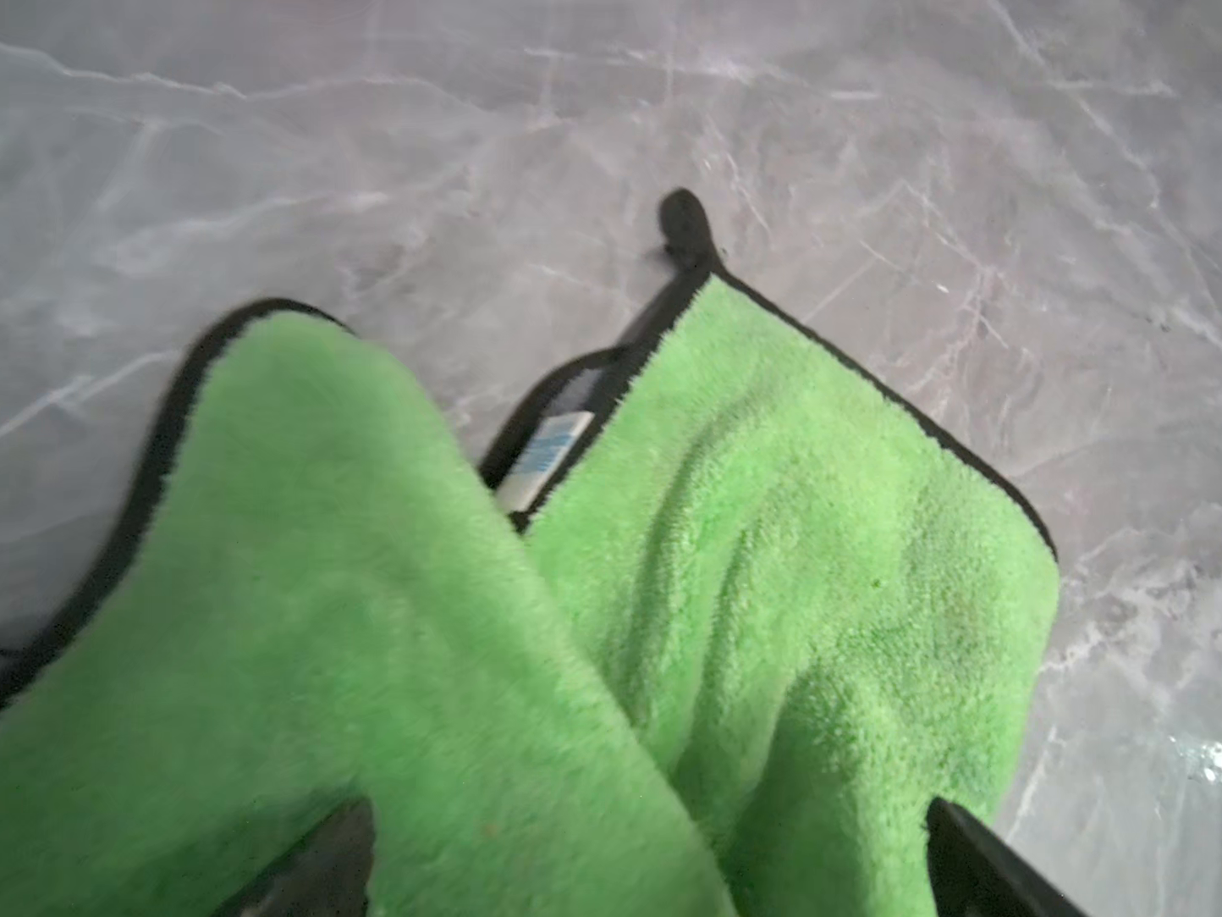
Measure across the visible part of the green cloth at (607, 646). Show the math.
Real size: about 22.1 cm
Opposite edges: (70, 647), (1043, 646)
Apparent size = sqrt((1043 - 70)^2 + (647 - 646)^2) = 973 px
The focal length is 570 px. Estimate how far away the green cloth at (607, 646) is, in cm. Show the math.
Depth = focal length * real size / apparent size = 570 * 22.1 / 973 = 12.9 cm
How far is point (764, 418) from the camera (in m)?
0.15
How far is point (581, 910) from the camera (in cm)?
9.8
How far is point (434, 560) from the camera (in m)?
0.11
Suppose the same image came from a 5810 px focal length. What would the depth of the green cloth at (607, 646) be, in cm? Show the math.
Depth = focal length * real size / apparent size = 5810 * 22.1 / 973 = 132.0 cm
